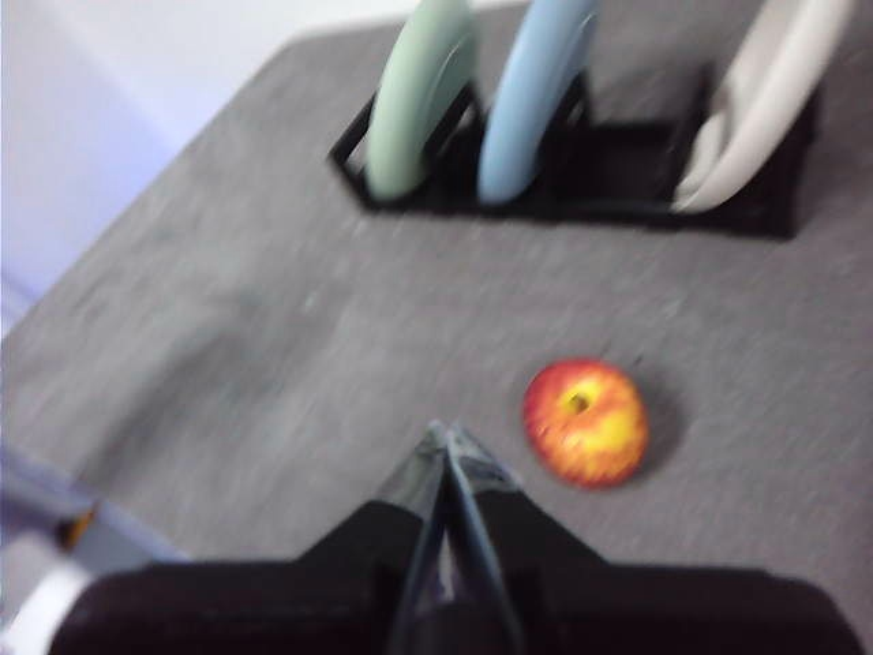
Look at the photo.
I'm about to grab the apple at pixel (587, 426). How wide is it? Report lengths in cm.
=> Probably around 7 cm.
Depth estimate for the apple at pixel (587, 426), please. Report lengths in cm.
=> Depth: 34 cm.
